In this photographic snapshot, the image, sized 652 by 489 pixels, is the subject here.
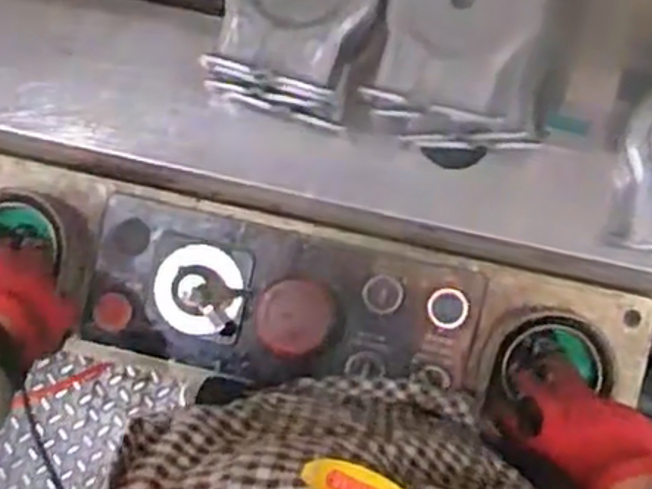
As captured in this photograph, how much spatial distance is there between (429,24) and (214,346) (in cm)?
28.4

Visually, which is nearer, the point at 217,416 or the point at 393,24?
the point at 217,416

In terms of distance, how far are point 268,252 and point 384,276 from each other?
90 millimetres

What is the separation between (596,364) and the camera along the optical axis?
0.644 metres

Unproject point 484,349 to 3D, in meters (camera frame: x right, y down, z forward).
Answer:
(0.121, 0.080, 0.686)

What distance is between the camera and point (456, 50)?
22.06 inches

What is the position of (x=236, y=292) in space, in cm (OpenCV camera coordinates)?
(-6.9, 3.7, 68.7)

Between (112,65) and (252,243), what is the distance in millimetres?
167

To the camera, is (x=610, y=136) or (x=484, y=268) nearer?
(x=610, y=136)

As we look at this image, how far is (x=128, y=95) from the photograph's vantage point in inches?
26.46

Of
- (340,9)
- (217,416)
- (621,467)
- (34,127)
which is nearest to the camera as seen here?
(217,416)

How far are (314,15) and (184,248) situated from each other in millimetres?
213

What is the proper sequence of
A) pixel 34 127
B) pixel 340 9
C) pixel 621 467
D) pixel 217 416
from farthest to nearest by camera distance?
pixel 34 127 > pixel 340 9 > pixel 621 467 > pixel 217 416

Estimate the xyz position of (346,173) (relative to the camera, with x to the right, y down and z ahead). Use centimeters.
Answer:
(1.5, -5.3, 68.2)

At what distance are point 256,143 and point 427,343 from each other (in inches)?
7.82

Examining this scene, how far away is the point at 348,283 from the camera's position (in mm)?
684

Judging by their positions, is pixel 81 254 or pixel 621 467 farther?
pixel 81 254

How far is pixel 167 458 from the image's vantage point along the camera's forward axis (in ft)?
1.108

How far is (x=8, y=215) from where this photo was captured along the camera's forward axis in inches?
26.57

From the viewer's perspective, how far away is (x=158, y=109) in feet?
2.220

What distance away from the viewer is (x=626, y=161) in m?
0.608

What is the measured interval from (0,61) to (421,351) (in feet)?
1.242

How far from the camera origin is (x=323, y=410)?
44.0cm
